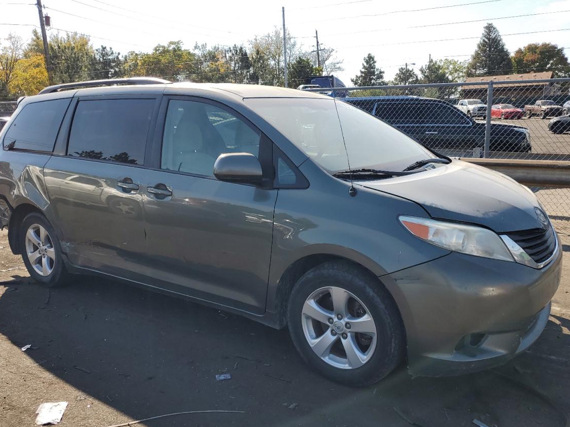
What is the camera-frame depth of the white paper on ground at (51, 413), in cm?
303.5
